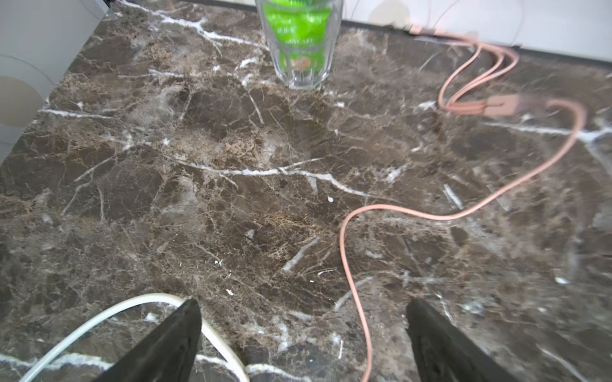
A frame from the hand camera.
> Tell me how to nudge the arm so it's aiming right at the green packet.
[A] left: 0.4 cm and down: 12.3 cm
[B] left: 0.4 cm and up: 12.3 cm
[B]
> What distance along the pointing axis separates the jaws from the green packet?
[A] 10.7 cm
[B] 16.4 cm
[C] 25.2 cm
[B]
